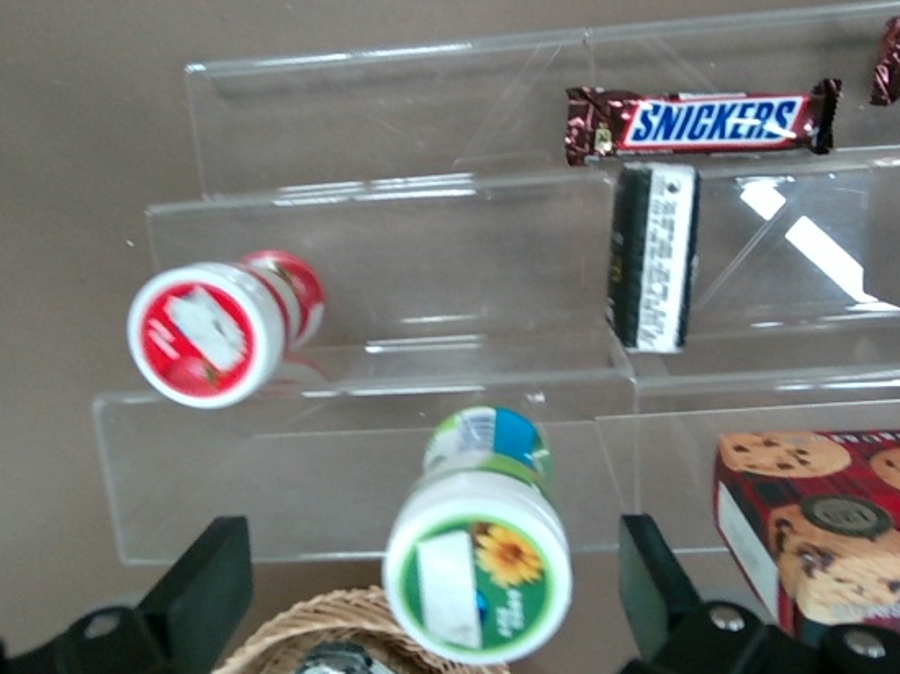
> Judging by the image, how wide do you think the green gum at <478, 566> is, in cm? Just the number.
5.1
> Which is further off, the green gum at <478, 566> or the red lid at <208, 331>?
red lid
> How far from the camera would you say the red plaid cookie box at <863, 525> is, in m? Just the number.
0.187
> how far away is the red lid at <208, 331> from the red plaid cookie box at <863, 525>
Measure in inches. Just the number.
9.0
